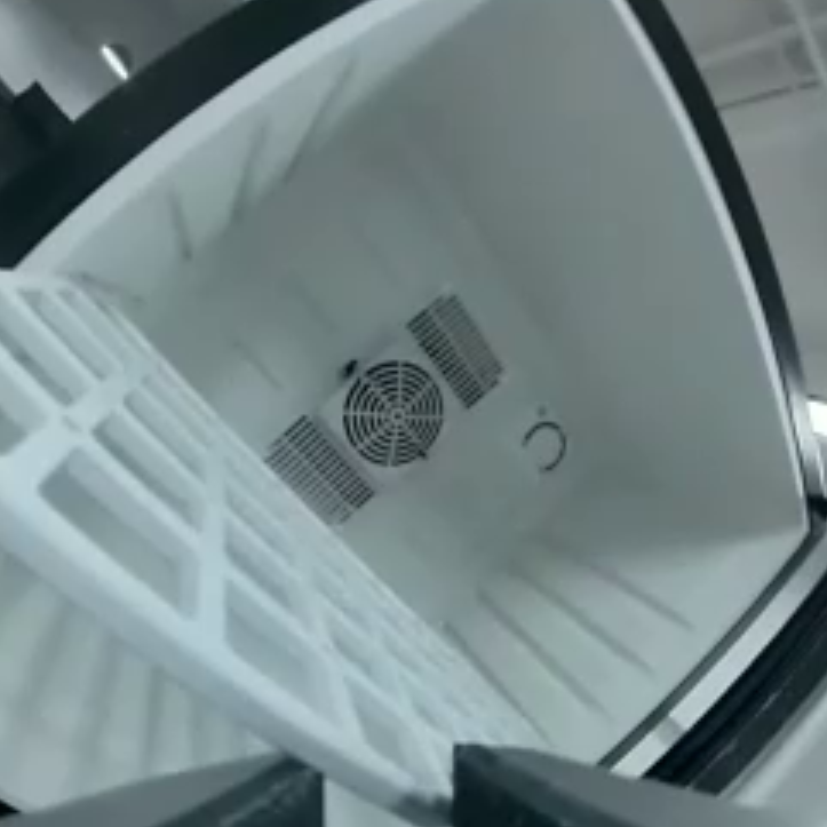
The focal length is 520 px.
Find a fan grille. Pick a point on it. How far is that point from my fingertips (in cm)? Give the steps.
Where the fingertips would meet: at (431, 730), depth ≈ 11.0 cm
Fan grille: at (392, 403), depth ≈ 38.3 cm
Forward = object depth − fingertip depth = 38.3 − 11.0 = 27.3 cm
Right of the fingertips ≈ -1.0 cm
Down from the fingertips ≈ -12.1 cm
Distance = √(forward² + right² + down²) = √(27.3² + (-1.0)² + (-12.1)²) = 29.9 cm
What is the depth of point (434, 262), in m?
0.362
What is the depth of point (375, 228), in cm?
33.9
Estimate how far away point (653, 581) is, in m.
0.344
